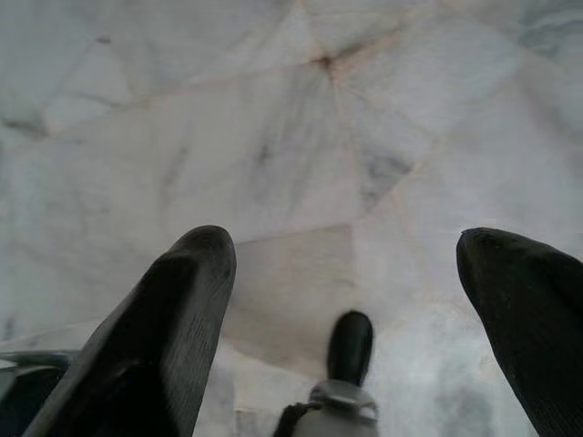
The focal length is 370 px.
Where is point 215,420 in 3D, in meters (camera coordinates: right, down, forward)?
(-0.135, 0.371, 0.654)

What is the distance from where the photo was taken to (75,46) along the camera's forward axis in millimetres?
840

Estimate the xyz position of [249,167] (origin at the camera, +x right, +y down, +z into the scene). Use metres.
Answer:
(-0.080, -0.089, 0.703)

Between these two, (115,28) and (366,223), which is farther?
(115,28)

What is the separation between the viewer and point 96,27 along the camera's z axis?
840 millimetres

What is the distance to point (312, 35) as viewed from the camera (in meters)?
0.720

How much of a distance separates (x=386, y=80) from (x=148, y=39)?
54.2 cm

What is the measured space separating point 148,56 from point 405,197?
64.3 cm

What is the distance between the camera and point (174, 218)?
731mm

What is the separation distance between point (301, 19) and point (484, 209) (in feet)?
1.666

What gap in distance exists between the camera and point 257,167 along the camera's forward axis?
0.700m

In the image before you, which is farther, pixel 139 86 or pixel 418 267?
pixel 139 86

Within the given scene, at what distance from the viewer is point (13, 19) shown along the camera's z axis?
2.810 feet

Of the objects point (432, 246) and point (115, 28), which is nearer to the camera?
point (432, 246)

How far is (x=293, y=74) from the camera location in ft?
2.349

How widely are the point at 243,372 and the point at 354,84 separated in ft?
1.880

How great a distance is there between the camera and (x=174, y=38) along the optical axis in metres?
0.819

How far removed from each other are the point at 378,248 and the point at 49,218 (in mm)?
721

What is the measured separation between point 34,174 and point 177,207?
1.244ft

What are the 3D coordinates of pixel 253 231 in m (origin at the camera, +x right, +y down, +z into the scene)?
(-0.069, 0.033, 0.684)

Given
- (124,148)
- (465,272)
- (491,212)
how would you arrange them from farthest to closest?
(124,148), (491,212), (465,272)

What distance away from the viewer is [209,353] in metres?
0.078

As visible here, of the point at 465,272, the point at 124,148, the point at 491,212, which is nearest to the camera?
the point at 465,272
